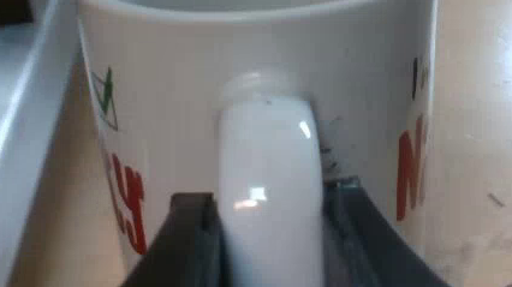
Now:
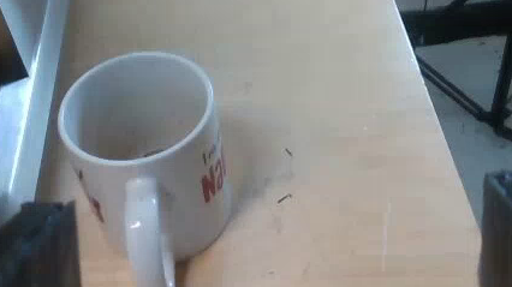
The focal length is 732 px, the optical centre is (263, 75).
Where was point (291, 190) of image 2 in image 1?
out of view
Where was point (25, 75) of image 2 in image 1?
[30, 19]
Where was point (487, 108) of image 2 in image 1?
out of view
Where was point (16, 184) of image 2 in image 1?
out of view
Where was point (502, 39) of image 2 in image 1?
out of view
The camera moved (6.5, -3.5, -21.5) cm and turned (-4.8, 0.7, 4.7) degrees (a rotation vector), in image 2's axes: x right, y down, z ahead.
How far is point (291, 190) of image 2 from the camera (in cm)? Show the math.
In image 1: out of view, so can't triangulate
Depth ≈ 45.5 cm
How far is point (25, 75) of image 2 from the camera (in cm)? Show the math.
In image 1: (30, 19)
Lens distortion: small
Corrected for the turn = (30, 19) rotated by (4.8, -0.7, -4.7) degrees = (12, -24)
Disparity in y = -24 - 75 = -99 px
Pixels from centre = -24 - 75 = -99 px
Depth = (focal length · move down - pixels from centre · move ahead) / disparity = (732 · (-3.5) - (-99) · (-21.5)) / (-99) = (-2562 - 2128.5) / (-99) = -4690.5 / (-99) = 47.4 cm
